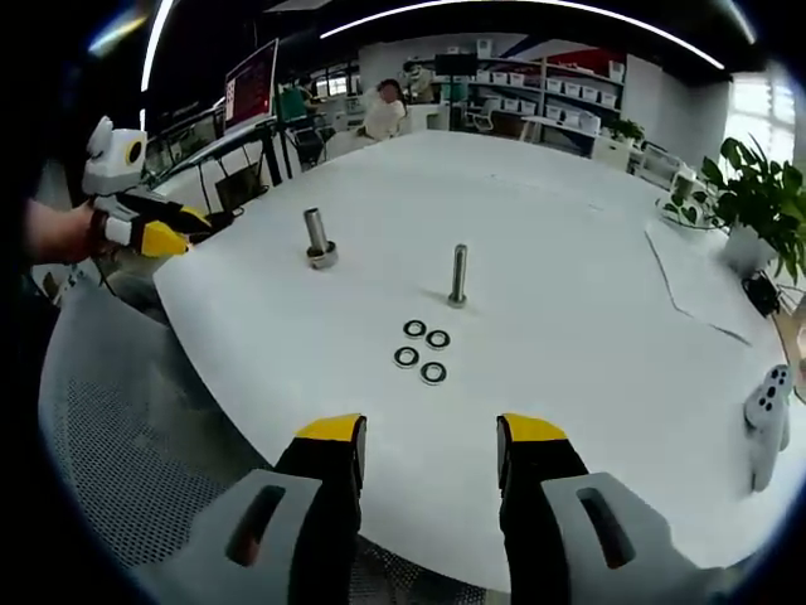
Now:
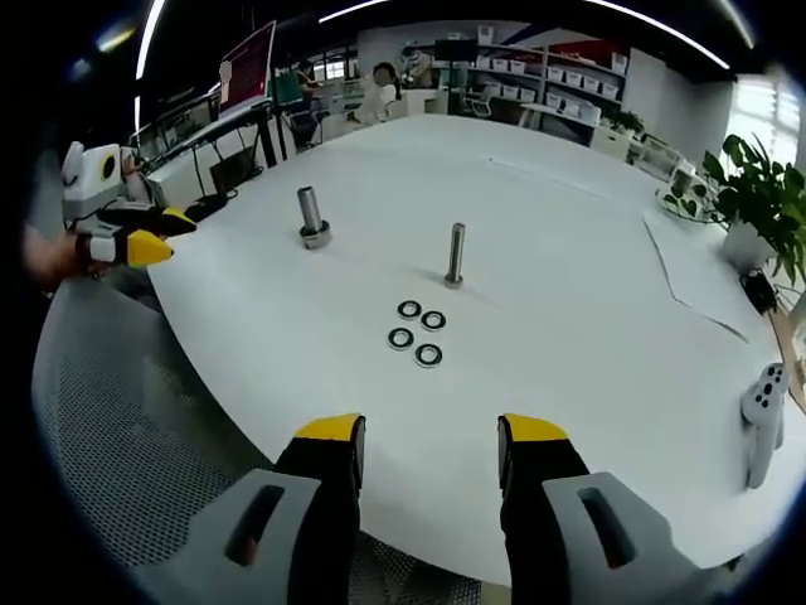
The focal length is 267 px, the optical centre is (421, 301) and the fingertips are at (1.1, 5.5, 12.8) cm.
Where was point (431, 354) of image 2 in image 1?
[436, 372]
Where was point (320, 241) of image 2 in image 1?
[327, 261]
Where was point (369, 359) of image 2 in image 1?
[375, 376]
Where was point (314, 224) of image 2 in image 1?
[320, 245]
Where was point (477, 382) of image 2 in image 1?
[480, 397]
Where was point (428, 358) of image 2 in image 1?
[433, 376]
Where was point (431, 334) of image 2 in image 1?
[436, 353]
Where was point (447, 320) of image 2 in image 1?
[451, 339]
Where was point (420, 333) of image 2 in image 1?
[425, 351]
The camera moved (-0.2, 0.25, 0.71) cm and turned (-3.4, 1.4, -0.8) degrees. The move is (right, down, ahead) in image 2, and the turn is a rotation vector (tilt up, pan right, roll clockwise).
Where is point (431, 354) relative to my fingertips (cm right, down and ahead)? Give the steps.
Same point in image 1: (436, 372)
Lens distortion: small
With the camera's turn undone = (436, 372) rotated by (3.4, -1.4, 0.8) degrees = (428, 355)
Parallax in x = 428 - 431 = -3 px, too small to triangulate
Depth: about 19.0 cm
Right of the camera = (x - centre x) * depth / focal length = (431 - 421) * 19.0 / 267 = 0.7 cm
Down from the camera = (y - centre y) * depth / focal length = (354 - 301) * 19.0 / 267 = 3.8 cm
Offset = (right, down, depth) - fingertips = (0.7, 3.8, 19.0) - (1.1, 5.5, 12.8) = (-0.4, -1.7, 6.2) cm
Between the fingers? no
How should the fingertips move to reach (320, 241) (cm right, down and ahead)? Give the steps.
Same point in image 1: (327, 261)
Lens distortion: small
With the camera's turn undone = (327, 261) rotated by (3.4, -1.4, 0.8) degrees = (319, 243)
Parallax in y = 243 - 241 = 2 px, too small to triangulate
Depth: about 28.0 cm
Right of the camera: about -11.4 cm
Down from the camera: about -6.8 cm
Offset = (right, down, depth) - fingertips = (-11.4, -6.8, 28.0) - (1.1, 5.5, 12.8) = (-12.5, -12.3, 15.2) cm
Between the fingers? no
